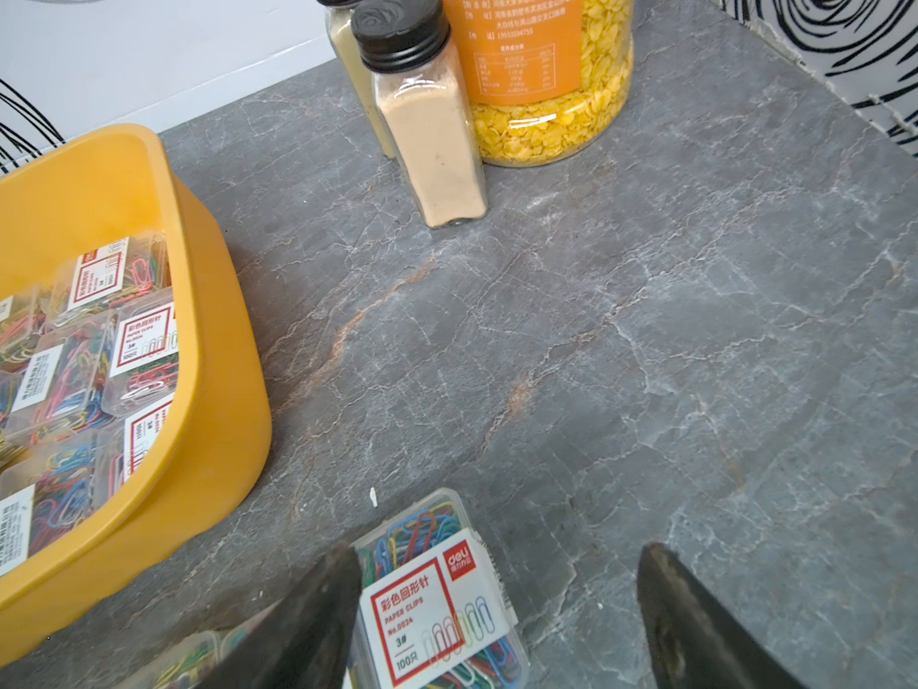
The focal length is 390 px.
Prompt: how far is the jar seen at (549, 88) away from the gripper tips
No need to be exact.
Response: 22 cm.

